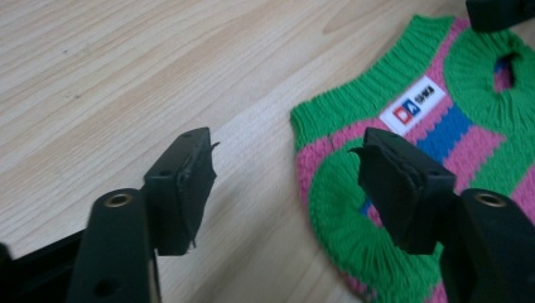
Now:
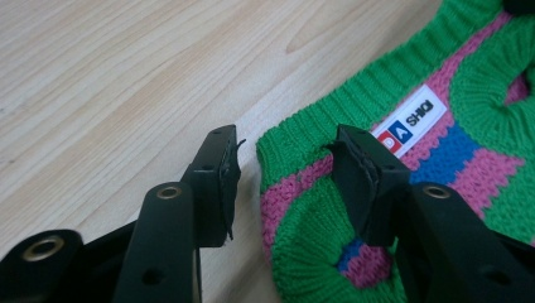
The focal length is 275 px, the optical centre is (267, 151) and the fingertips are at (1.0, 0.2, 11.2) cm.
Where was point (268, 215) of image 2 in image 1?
[305, 166]
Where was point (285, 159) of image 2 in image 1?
[319, 126]
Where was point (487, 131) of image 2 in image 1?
[480, 112]
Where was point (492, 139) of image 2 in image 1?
[483, 118]
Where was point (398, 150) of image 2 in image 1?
[409, 122]
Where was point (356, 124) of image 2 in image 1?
[375, 103]
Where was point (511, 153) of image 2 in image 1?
[496, 130]
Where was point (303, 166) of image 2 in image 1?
[333, 131]
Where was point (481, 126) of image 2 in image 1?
[475, 107]
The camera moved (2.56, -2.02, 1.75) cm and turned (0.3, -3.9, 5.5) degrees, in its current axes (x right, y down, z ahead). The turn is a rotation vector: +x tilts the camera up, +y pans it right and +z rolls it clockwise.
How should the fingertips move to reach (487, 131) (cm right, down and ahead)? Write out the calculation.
In image 1: (480, 112)
Lens distortion: small
With the camera's turn undone = (480, 112) rotated by (-0.3, 3.9, -5.5) degrees = (506, 89)
Disparity in y = 89 - 131 = -42 px
Pixels from centre = 89 - 151 = -62 px
Depth = (focal length * move down - pixels from centre * move ahead) / disparity = (275 * (-2.02) - (-62) * 1.75) / (-42) = (-555.5 - (-108.5)) / (-42) = -447 / (-42) = 10.6 cm
Right of the camera = (x - centre x) * depth / focal length = (487 - 267) * 10.6 / 275 = 8.5 cm
Down from the camera = (y - centre y) * depth / focal length = (131 - 151) * 10.6 / 275 = -0.8 cm
From the fingertips = (right, down, depth) - fingertips = (8.5, -0.8, 10.6) - (1.0, 0.2, 11.2) = (7.5, -1.0, -0.6) cm
Between the fingers? no
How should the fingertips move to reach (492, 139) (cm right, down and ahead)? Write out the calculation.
In image 1: (483, 118)
Lens distortion: small
With the camera's turn undone = (483, 118) rotated by (-0.3, 3.9, -5.5) degrees = (510, 95)
Disparity in y = 95 - 139 = -44 px
Pixels from centre = 95 - 151 = -56 px
Depth = (focal length * move down - pixels from centre * move ahead) / disparity = (275 * (-2.02) - (-56) * 1.75) / (-44) = (-555.5 - (-98)) / (-44) = -457.5 / (-44) = 10.4 cm
Right of the camera = (x - centre x) * depth / focal length = (492 - 267) * 10.4 / 275 = 8.5 cm
Down from the camera = (y - centre y) * depth / focal length = (139 - 151) * 10.4 / 275 = -0.5 cm
From the fingertips = (right, down, depth) - fingertips = (8.5, -0.5, 10.4) - (1.0, 0.2, 11.2) = (7.5, -0.7, -0.8) cm
Between the fingers? no
